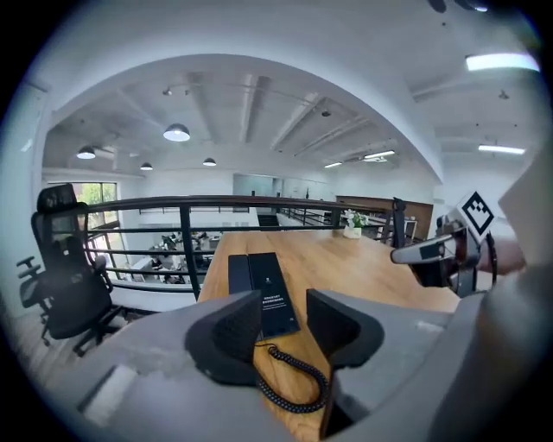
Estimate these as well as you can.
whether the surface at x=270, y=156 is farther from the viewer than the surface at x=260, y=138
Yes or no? Yes.
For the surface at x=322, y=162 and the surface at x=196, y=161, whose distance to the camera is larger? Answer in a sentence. Seen from the camera, of the surface at x=322, y=162 and the surface at x=196, y=161 the further one is the surface at x=322, y=162.
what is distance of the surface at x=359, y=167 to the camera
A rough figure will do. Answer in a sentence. The surface at x=359, y=167 sits 17 feet from the camera.
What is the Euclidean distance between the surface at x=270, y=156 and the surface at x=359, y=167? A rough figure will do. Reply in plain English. Straight-line distance, the surface at x=270, y=156 to the surface at x=359, y=167: 13 feet.
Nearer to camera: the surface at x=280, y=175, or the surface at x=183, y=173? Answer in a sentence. Measured from the camera, the closer of the surface at x=280, y=175 and the surface at x=183, y=173 is the surface at x=183, y=173.
